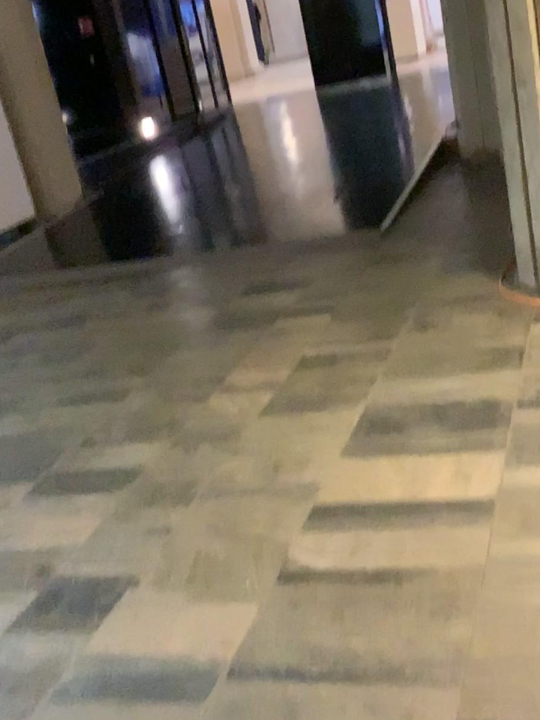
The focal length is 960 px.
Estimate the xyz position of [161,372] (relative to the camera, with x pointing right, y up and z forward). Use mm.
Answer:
(-520, -63, 4665)

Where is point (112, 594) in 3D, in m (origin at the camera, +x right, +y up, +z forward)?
(-0.46, -0.69, 2.87)

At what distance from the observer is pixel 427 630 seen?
93.6 inches

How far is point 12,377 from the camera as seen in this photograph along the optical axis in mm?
5025

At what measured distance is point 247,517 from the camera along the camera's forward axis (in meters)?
3.14

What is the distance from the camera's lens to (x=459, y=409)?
3558 millimetres

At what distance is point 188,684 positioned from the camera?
240 centimetres

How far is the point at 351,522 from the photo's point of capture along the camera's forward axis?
2965mm

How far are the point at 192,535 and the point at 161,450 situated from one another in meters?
0.76

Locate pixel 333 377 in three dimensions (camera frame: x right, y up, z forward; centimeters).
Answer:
(27, -8, 414)

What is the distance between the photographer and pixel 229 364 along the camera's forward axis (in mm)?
4600

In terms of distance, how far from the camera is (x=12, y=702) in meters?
2.50

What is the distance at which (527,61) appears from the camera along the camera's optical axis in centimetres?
403
